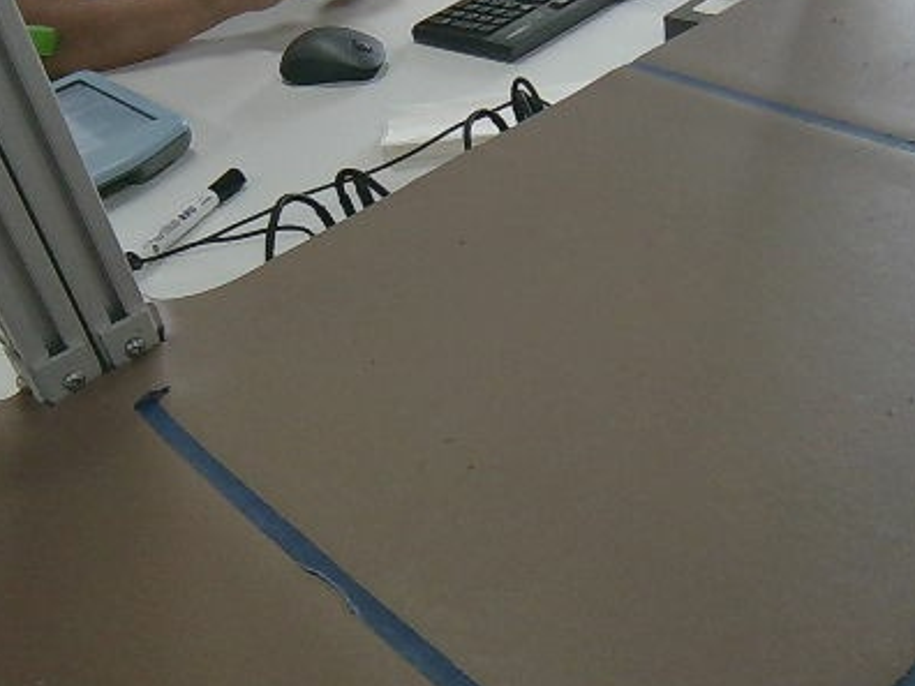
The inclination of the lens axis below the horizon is 36 deg.
